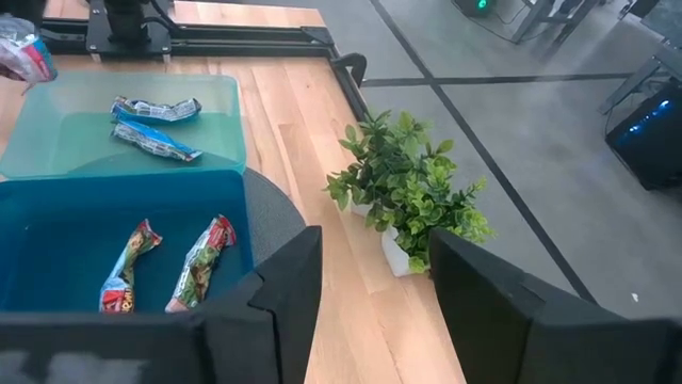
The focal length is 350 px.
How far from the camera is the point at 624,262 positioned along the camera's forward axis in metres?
1.799

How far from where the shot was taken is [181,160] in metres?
0.491

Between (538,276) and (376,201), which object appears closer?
(376,201)

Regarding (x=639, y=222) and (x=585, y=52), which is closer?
(x=639, y=222)

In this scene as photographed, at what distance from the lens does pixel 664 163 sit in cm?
218.1

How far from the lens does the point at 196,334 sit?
0.120ft

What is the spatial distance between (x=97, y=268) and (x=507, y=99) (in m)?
2.684

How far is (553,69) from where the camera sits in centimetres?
295.4

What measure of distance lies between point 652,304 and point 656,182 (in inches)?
37.41

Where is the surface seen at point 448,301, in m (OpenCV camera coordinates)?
(0.028, 0.029, 0.090)

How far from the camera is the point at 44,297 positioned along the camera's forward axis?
36.0 centimetres

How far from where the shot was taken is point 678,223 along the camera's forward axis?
6.880ft

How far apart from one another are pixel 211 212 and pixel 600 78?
377.0 cm

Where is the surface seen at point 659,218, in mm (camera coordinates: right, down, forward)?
(1956, 176, 2090)

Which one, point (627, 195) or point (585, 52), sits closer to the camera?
point (627, 195)

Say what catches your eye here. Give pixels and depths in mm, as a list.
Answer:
- teal tray (64,149): 466 mm

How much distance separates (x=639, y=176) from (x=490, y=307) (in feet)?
9.814

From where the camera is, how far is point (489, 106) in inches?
93.90
